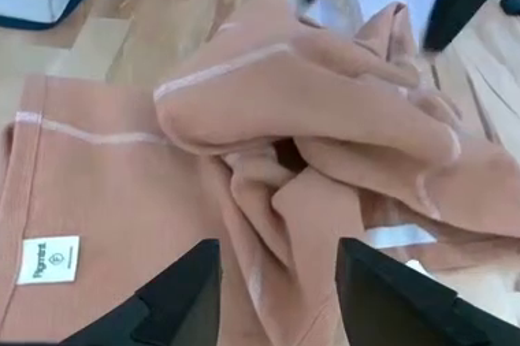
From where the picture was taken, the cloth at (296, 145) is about 263 millimeters away.
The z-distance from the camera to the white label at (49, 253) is 253 millimeters.
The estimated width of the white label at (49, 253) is 30 millimeters.
